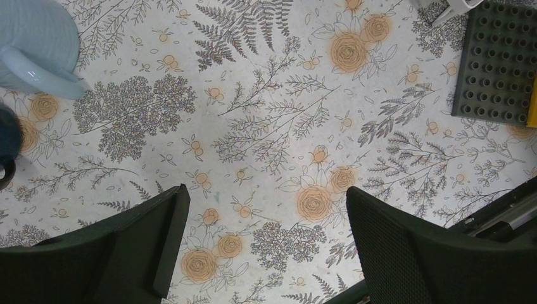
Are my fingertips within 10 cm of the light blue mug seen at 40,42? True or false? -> False
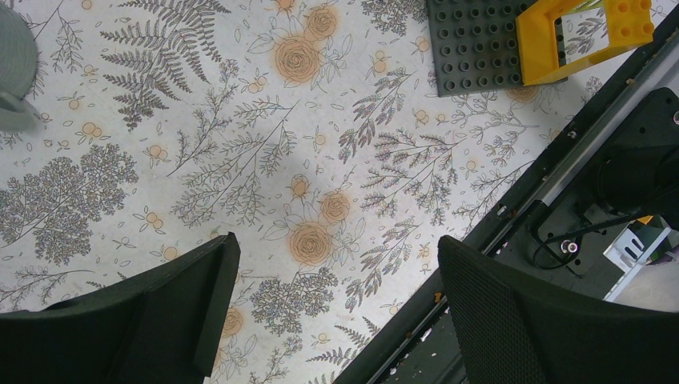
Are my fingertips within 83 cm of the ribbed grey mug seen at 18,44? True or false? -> True
